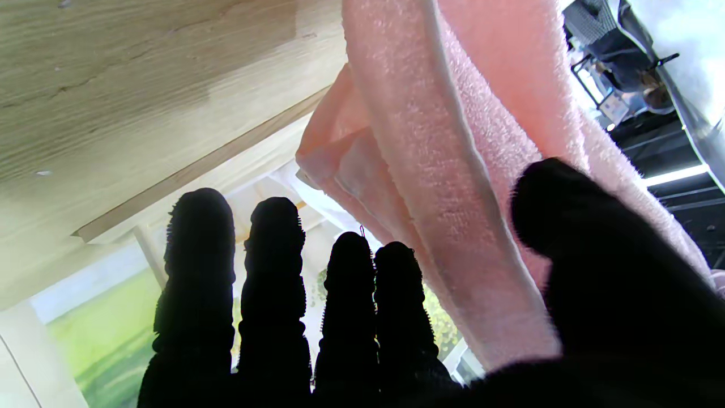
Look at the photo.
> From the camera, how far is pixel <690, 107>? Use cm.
86.7cm
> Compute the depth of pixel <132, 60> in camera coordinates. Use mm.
157mm
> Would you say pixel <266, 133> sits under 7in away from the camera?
No
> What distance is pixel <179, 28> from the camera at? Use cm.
15.7cm
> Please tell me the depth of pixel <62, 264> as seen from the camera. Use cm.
33.4cm
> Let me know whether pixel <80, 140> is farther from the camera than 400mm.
No
